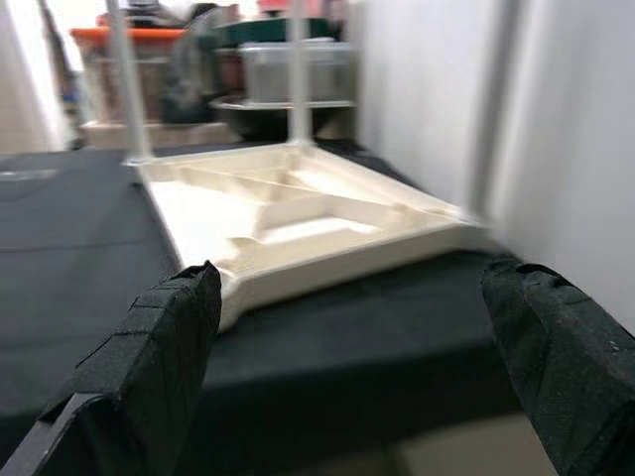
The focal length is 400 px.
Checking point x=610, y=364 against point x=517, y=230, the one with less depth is point x=610, y=364.
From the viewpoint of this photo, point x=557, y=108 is 43.9cm away.
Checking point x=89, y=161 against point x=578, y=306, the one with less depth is point x=578, y=306.
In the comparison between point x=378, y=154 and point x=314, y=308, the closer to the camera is point x=314, y=308.
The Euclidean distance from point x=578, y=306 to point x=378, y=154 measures 93.8cm.
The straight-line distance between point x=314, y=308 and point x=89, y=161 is 84.1cm.
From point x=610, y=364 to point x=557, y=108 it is 46.3cm.
